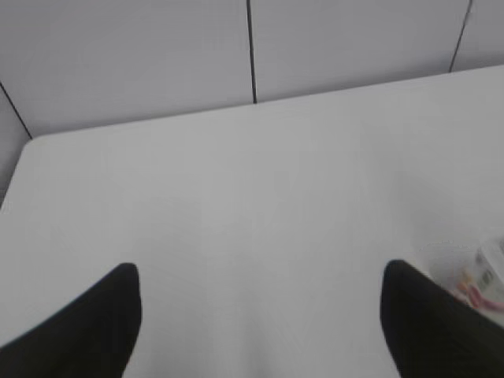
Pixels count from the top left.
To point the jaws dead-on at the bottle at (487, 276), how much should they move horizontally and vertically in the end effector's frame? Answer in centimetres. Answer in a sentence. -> In the tool frame, pointing the fingers straight at the bottle at (487, 276) calls for a shift of 20.3 centimetres right and 12.9 centimetres down.
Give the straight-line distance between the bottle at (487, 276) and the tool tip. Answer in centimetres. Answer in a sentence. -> Distance from the claw tips to the bottle at (487, 276) is estimated at 30.6 centimetres.
